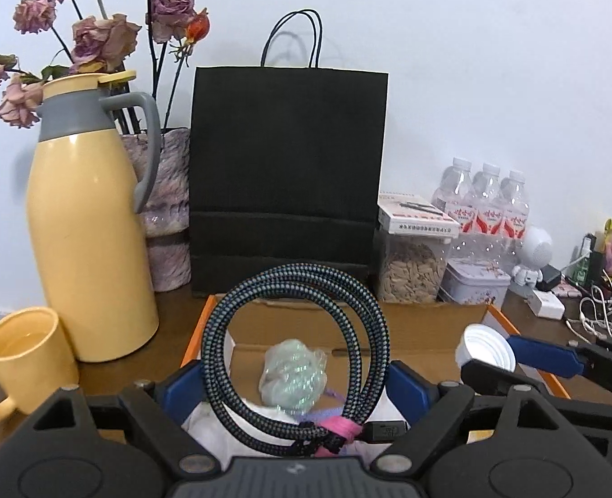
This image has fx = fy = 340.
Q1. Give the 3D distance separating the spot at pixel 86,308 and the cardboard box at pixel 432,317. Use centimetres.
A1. Estimated: 38.3 cm.

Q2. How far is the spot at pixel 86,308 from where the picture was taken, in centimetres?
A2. Somewhere near 29.2 cm.

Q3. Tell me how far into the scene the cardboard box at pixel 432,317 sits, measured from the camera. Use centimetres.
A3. The cardboard box at pixel 432,317 sits about 36.2 cm away.

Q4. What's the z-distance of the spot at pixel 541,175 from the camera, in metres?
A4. Roughly 0.537 m from the viewpoint.

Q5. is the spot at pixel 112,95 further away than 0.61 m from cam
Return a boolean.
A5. False

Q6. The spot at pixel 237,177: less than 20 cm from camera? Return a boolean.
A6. False

